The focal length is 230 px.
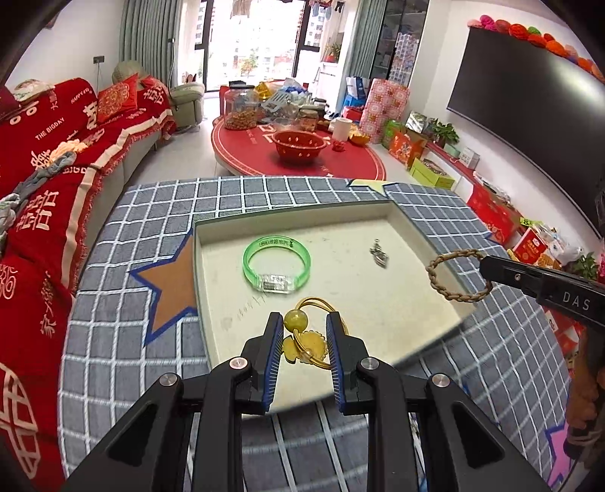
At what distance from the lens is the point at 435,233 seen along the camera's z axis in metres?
0.36

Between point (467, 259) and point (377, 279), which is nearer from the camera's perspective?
point (377, 279)

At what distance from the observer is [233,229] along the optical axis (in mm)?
270

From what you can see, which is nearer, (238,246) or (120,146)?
(238,246)

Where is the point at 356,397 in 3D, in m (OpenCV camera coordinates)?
(0.016, 0.044, 0.064)

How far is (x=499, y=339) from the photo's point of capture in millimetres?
229

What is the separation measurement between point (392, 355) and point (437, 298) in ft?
0.37

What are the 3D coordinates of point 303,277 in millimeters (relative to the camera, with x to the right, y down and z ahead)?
(-2, 19, 247)

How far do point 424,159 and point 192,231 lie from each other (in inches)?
86.42

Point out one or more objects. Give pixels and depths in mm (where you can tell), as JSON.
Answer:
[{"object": "red round table", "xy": [252, 150], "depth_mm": 746}, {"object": "small silver charm", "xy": [379, 256], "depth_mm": 289}, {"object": "yellow hair tie", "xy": [307, 341]}, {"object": "red sofa", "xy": [63, 195]}, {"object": "grey tray", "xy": [287, 220], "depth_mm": 293}, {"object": "green bangle", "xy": [277, 265]}]

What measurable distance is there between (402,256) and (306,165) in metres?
0.52

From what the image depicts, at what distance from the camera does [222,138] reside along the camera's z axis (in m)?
0.81

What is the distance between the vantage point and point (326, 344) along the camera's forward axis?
0.380ft

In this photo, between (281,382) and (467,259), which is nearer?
(281,382)

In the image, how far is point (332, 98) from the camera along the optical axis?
2.98m

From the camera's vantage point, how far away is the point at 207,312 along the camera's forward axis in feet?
0.67

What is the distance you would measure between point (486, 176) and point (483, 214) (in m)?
0.63

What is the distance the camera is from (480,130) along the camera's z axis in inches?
56.46
